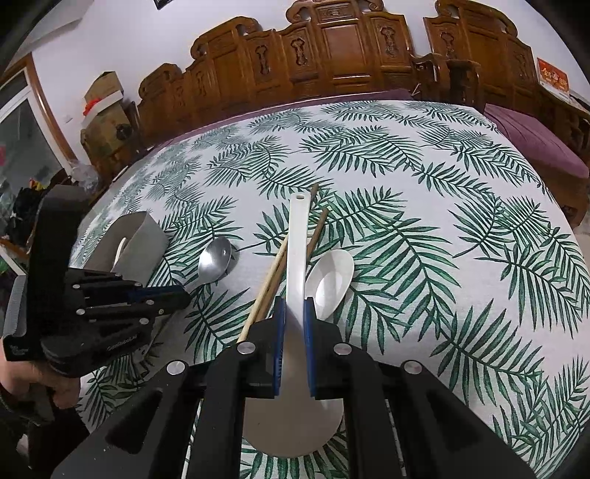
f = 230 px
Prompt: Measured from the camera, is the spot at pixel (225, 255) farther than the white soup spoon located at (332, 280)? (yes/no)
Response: Yes.

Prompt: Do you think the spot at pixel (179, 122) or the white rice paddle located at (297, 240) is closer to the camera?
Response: That would be the white rice paddle located at (297, 240).

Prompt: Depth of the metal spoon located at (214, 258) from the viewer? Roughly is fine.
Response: Looks like 9 inches.

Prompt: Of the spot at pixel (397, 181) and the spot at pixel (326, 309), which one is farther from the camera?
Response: The spot at pixel (397, 181).

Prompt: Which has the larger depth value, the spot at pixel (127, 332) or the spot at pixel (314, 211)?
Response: Looks like the spot at pixel (314, 211).

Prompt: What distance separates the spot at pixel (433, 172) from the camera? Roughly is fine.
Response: It's roughly 9 inches from the lens.

